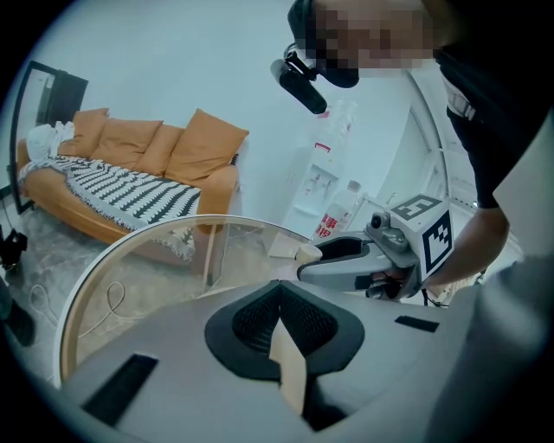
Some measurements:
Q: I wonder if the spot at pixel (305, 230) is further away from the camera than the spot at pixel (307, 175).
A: yep
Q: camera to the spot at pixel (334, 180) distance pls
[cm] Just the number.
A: 89.9
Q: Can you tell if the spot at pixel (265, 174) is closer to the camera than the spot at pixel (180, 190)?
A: nope
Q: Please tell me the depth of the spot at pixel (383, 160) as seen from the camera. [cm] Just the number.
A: 133.2
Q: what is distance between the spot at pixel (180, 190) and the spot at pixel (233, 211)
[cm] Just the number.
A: 61.6
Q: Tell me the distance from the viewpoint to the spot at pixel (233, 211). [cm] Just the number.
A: 116.0
